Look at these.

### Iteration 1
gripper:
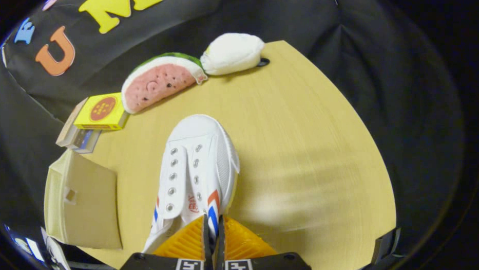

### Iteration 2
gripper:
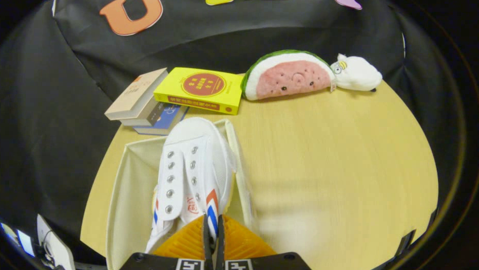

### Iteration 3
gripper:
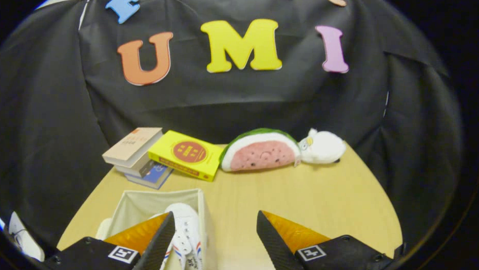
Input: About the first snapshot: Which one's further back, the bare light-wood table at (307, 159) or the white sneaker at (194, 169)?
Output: The bare light-wood table is farther.
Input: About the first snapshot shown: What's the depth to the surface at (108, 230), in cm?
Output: Maybe 22.3 centimetres.
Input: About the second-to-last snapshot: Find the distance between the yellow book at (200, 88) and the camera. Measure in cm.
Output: 47.5 centimetres, roughly.
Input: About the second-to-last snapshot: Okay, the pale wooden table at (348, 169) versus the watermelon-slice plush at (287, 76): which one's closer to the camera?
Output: The pale wooden table sits closer.
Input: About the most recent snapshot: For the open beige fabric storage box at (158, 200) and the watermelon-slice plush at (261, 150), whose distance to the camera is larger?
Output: The watermelon-slice plush is further away.
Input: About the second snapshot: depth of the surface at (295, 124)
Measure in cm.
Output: Depth: 42.3 centimetres.
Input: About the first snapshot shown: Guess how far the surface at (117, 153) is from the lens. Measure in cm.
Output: Its depth is about 41.5 centimetres.
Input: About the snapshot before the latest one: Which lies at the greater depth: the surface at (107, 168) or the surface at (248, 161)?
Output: That's the surface at (107, 168).
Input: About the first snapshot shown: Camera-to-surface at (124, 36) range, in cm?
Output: I'd say 46.5 centimetres.
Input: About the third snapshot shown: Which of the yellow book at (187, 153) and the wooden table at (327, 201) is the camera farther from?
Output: the yellow book
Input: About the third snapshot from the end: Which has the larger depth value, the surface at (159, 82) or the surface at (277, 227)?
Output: It's the surface at (159, 82).
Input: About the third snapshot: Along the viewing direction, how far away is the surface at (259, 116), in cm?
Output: 83.7 centimetres.
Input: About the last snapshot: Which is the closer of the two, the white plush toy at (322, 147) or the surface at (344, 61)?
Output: It's the white plush toy at (322, 147).
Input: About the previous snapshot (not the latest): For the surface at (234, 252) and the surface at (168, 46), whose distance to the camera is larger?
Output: That would be the surface at (168, 46).
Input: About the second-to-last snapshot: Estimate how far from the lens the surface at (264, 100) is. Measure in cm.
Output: The camera is 51.3 centimetres from the surface at (264, 100).
